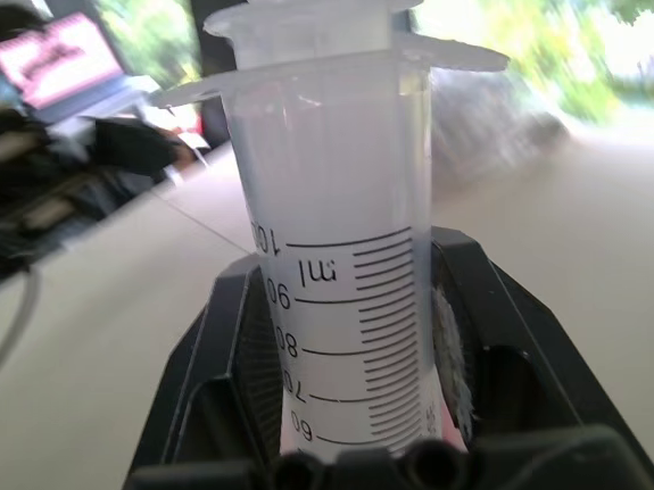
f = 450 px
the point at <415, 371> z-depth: 4 inches
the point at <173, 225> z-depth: 25 inches
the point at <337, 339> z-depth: 3 inches
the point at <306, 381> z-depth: 4 inches
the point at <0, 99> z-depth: 7 inches
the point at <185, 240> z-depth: 23 inches
